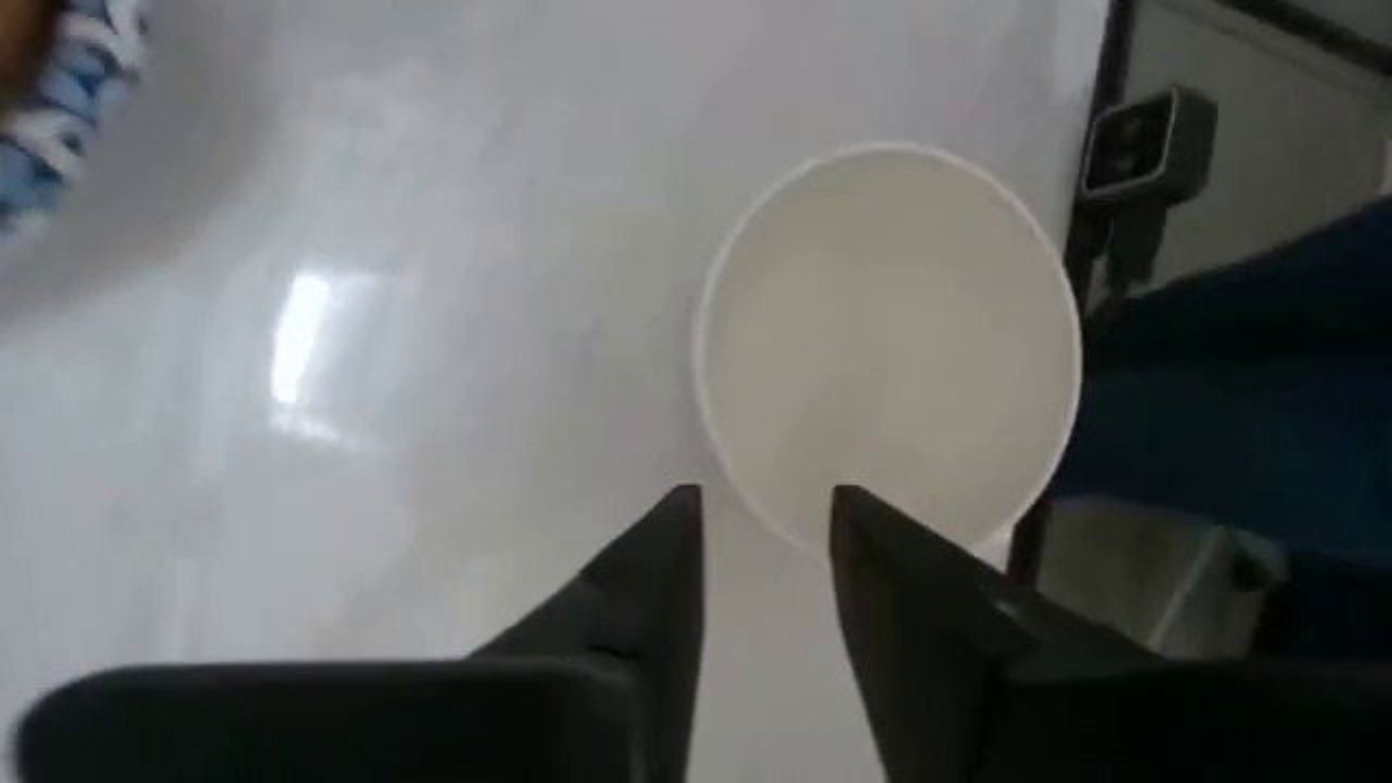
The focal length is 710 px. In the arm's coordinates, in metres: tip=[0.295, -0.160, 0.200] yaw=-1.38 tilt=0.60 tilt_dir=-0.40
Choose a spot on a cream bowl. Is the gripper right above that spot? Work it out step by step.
Cream bowl: pixel (892, 359)
Spot straight below the gripper: (558, 507)
Offset right in the picture ≈ 0.151 m
Offset up in the picture ≈ 0.069 m
Picture right, in the arm's axes = (cos(yaw), sin(yaw)) = (cos(-1.38), sin(-1.38)) = (0.190, -0.982)
Picture up, in the arm's axes = (-sin(yaw), cos(yaw)) = (0.982, 0.190)
Move = offset right * picture right + offset up * picture up = 0.151 * (0.190, -0.982) + 0.069 * (0.982, 0.190) = (0.096, -0.135) m
Target = tip + move = (0.295, -0.160) + (0.096, -0.135) = (0.391, -0.295) m
Length of the move = sqrt(0.096^2 + (-0.135)^2) = 0.166 m
Lined up (within 0.02 m)? 0.166 >= 0.02, so no
